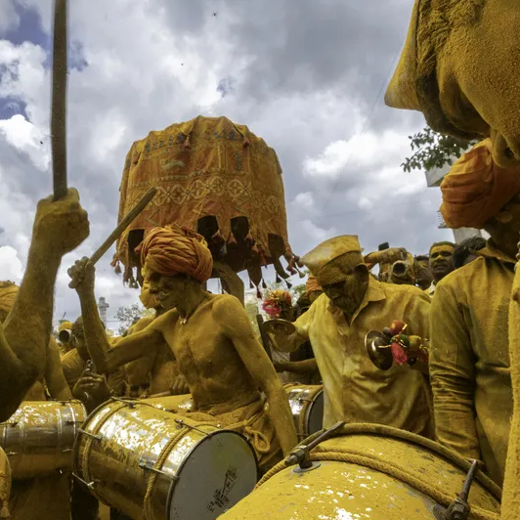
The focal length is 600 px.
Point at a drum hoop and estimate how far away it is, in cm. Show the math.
Position in the image: (411, 440)
Edges: (304, 438), (499, 487)
Size in the image = sqrt((499 - 304)^2 + (487 - 438)^2) = 201 px
Physical size: about 34.8 cm
Distance = focal length * physical size / size in the image = 600 * 34.8 / 201 = 103.9 cm
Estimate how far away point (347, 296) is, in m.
2.258
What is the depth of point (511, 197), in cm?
143.9
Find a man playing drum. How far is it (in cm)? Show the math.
Position in the image: (198, 345)
Edges: (143, 242), (278, 459)
Size in the image = sqrt((278 - 143)^2 + (459 - 242)^2) = 256 px
Physical size: about 96.5 cm
Distance = focal length * physical size / size in the image = 600 * 96.5 / 256 = 226.2 cm
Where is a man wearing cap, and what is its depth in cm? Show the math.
Position in the image: (479, 310)
Edges: (470, 456), (488, 140)
Size in the image = sqrt((488 - 470)^2 + (456 - 140)^2) = 317 px
Physical size: about 77.2 cm
Distance = focal length * physical size / size in the image = 600 * 77.2 / 317 = 146.1 cm
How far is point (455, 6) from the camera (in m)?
0.774
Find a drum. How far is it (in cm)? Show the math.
Position in the image: (163, 466)
Edges: (77, 443), (249, 492)
Size in the image = sqrt((249 - 77)^2 + (492 - 443)^2) = 179 px
Physical size: about 55.0 cm
Distance = focal length * physical size / size in the image = 600 * 55.0 / 179 = 184.4 cm
